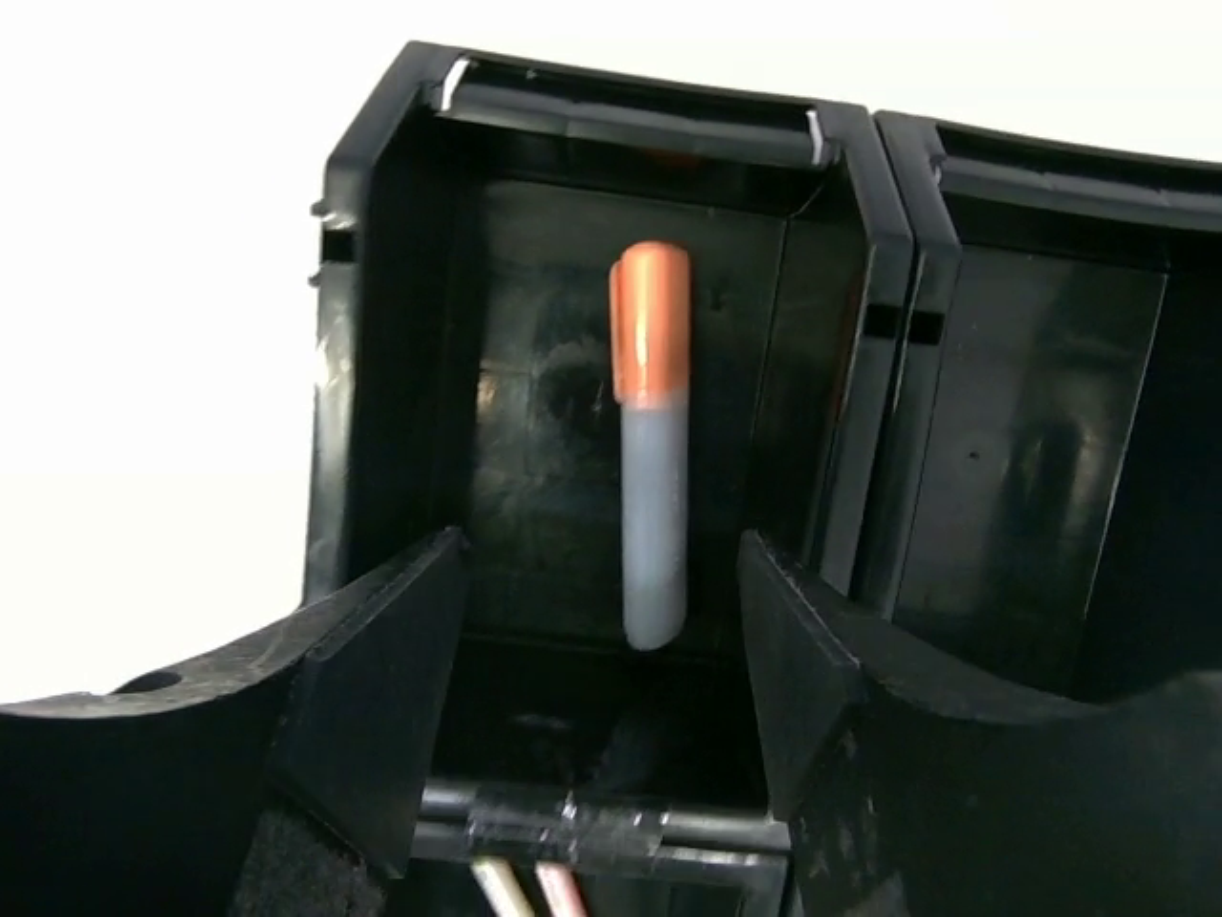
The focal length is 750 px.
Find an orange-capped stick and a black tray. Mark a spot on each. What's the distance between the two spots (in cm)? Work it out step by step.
Orange-capped stick: pixel (652, 440), depth ≈ 21.6 cm
Black tray: pixel (631, 115), depth ≈ 18.3 cm
Offset across the image ≈ 7.9 cm
Depth offset = 21.6 − 18.3 = 3.3 cm
Distance = √(offset across the image² + depth offset²) = √(7.9² + 3.3²) = 8.6 cm
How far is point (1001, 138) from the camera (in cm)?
19.1
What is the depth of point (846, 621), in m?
0.097
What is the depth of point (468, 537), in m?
0.239
